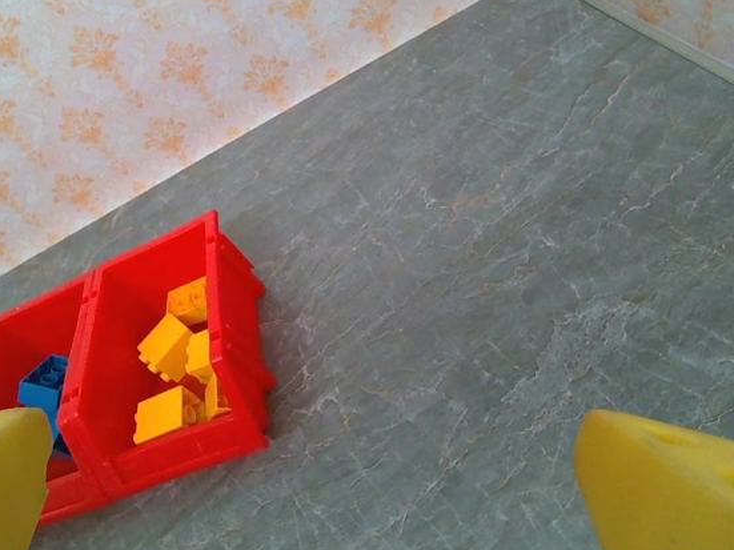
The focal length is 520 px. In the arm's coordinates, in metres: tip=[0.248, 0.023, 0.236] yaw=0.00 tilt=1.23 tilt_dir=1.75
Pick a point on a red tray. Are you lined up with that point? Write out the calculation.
Red tray: pixel (92, 320)
Going straight down, the gripper lands: below the picture
Error right in the picture ≈ -0.260 m
Error up in the picture ≈ 0.183 m
Picture right, in the arm's axes = (cos(yaw), sin(yaw)) = (cos(0.00), sin(0.00)) = (1.000, 0.000)
Picture up, in the arm's axes = (-sin(yaw), cos(yaw)) = (0.000, 1.000)
Move = error right · picture right + error up · picture up = -0.260 · (1.000, 0.000) + 0.183 · (0.000, 1.000) = (-0.260, 0.183) m
Target = tip + move = (0.248, 0.023) + (-0.260, 0.183) = (-0.012, 0.206) m
Distance to move = √((-0.260)² + 0.183²) = 0.318 m
Lined up (within 0.02 m)? 0.318 ≥ 0.02, so no
